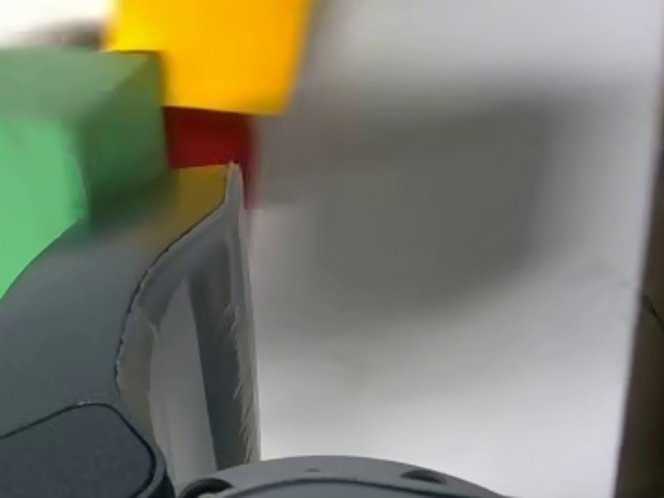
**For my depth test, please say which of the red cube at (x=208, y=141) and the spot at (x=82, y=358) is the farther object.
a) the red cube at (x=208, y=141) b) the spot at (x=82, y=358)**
a

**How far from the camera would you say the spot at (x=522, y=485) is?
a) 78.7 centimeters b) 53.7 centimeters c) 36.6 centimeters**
c

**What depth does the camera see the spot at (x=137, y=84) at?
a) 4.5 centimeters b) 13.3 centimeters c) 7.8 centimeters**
b

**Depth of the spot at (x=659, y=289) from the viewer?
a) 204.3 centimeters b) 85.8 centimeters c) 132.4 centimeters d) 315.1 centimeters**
c

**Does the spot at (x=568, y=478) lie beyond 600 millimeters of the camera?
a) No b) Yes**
a

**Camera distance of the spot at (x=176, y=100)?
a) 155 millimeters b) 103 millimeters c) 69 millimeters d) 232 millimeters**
a

